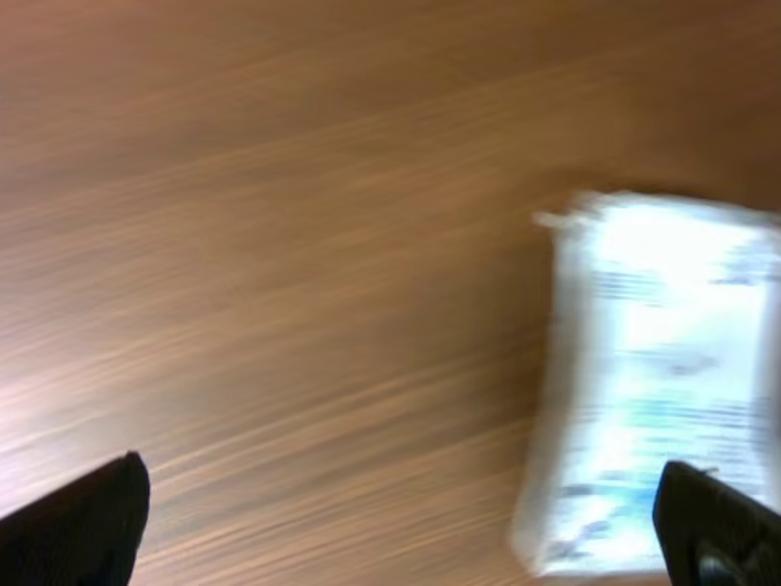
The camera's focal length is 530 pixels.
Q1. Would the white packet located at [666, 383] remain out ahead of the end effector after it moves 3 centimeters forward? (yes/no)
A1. Yes

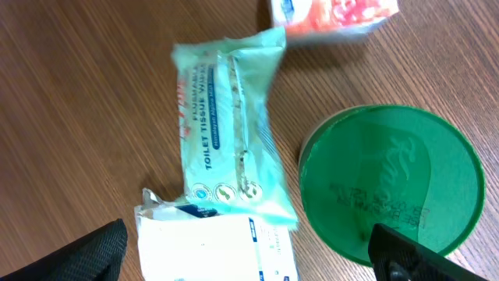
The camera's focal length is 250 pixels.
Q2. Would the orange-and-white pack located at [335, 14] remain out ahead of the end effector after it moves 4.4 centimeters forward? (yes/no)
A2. Yes

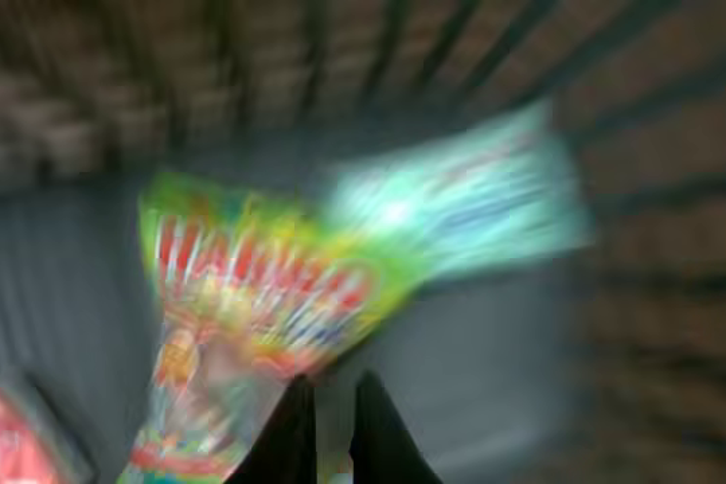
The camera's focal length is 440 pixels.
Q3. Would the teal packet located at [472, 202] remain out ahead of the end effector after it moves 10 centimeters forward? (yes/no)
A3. Yes

